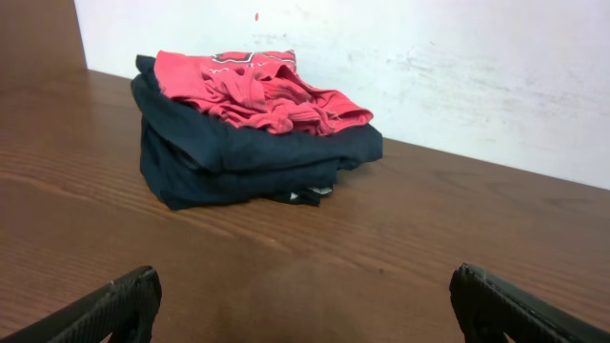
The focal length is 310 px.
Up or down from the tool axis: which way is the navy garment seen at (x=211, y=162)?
down

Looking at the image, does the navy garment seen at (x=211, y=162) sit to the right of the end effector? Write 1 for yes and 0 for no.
0

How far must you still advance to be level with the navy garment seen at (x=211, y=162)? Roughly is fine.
20cm

